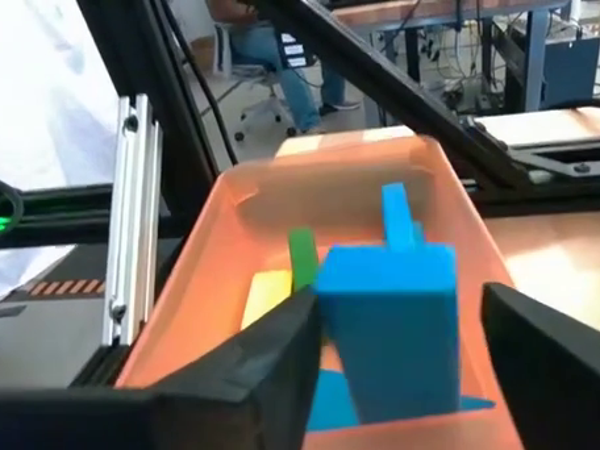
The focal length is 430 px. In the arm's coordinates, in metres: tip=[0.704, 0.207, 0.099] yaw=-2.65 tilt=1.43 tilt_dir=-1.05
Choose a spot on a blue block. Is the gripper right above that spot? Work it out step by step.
Blue block: pixel (391, 328)
Where the gripper would land: (400, 307)
Offset right in the picture ≈ -0.002 m
Offset up in the picture ≈ -0.010 m
Picture right, in the arm's axes = (cos(yaw), sin(yaw)) = (cos(-2.65), sin(-2.65)) = (-0.882, -0.472)
Picture up, in the arm's axes = (-sin(yaw), cos(yaw)) = (0.472, -0.882)
Move = offset right * picture right + offset up * picture up = -0.002 * (-0.882, -0.472) + (-0.010) * (0.472, -0.882) = (-0.003, 0.010) m
Target = tip + move = (0.704, 0.207) + (-0.003, 0.010) = (0.701, 0.217) m
Length of the move = sqrt((-0.003)^2 + 0.010^2) = 0.010 m
Lined up (within 0.02 m)? 0.010 < 0.02, so yes
